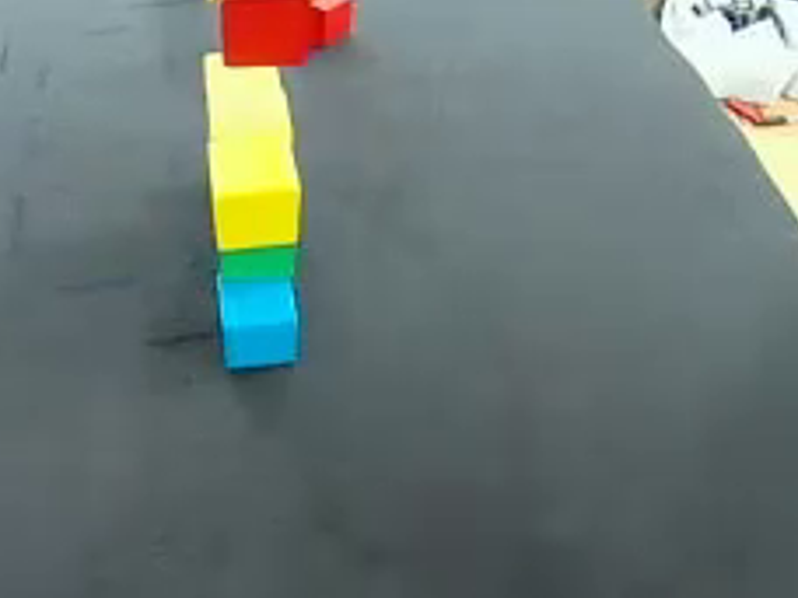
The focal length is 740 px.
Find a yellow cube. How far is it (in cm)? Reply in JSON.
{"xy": [250, 166], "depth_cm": 25.8}
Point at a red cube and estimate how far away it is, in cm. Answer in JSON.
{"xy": [274, 26], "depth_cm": 23.3}
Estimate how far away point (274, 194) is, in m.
0.255
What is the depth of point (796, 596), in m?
0.276
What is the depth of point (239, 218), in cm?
25.9
